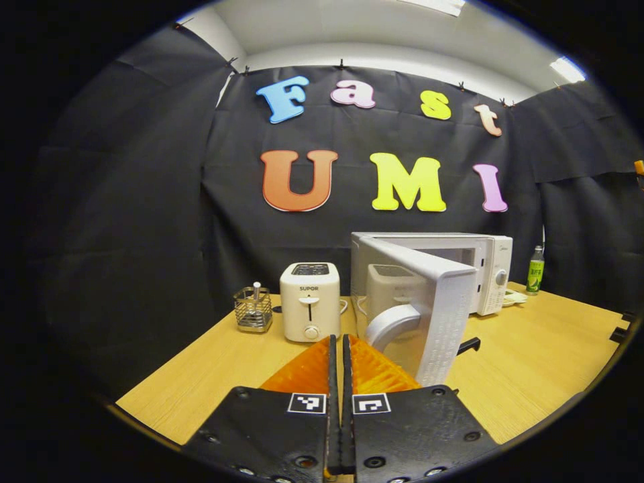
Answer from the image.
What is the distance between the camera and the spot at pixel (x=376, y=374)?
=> 8.6 cm
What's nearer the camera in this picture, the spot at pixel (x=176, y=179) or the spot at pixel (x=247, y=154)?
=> the spot at pixel (x=176, y=179)
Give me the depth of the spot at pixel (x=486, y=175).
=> 81.2 cm
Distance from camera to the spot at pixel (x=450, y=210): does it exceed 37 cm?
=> yes
